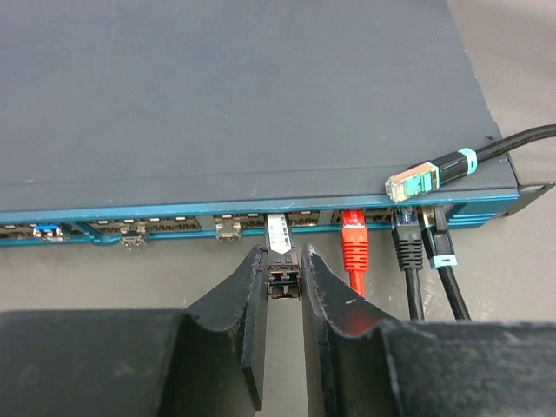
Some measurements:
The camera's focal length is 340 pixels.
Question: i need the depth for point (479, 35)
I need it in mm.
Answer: 281 millimeters.

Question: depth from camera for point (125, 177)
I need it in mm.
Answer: 179 millimeters.

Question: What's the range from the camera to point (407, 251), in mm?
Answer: 172 millimeters.

